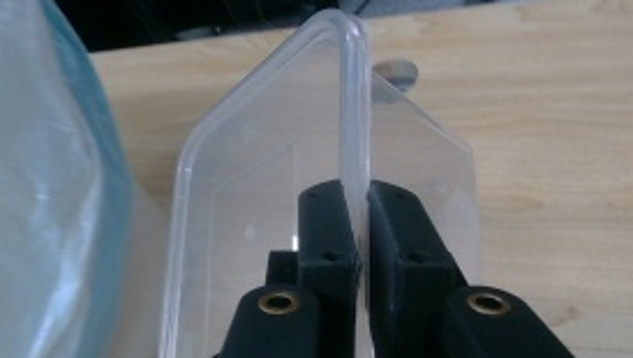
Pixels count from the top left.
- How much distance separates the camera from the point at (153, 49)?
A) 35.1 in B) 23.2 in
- B
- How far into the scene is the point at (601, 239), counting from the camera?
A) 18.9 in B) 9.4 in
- B
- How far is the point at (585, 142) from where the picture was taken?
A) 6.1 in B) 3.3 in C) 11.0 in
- C
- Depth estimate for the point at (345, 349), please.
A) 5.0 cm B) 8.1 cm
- B
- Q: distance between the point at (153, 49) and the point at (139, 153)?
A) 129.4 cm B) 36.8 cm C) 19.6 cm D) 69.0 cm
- C
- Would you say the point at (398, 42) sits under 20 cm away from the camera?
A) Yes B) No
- B
